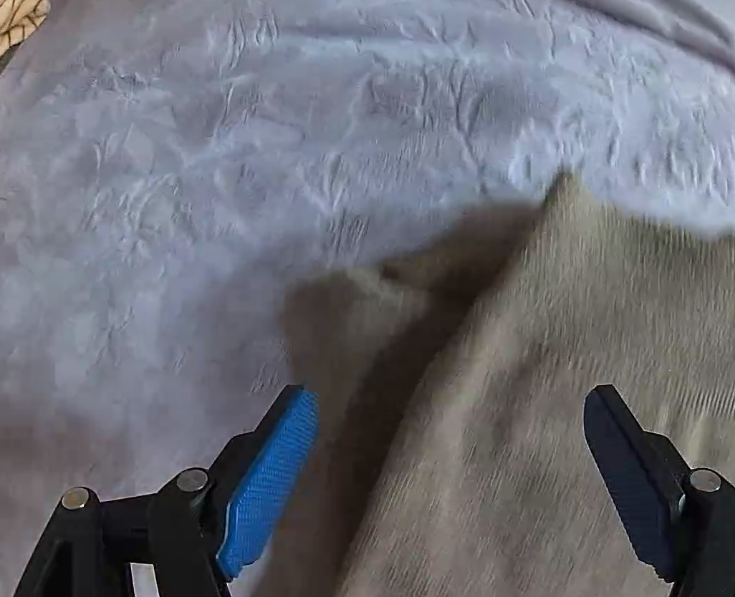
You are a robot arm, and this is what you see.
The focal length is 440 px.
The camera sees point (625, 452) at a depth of 3.1 inches.
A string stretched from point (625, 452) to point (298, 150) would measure 7.8 inches.
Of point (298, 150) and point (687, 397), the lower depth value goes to point (687, 397).
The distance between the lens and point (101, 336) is 7.9 inches.
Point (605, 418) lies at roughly 3.6 inches from the camera.
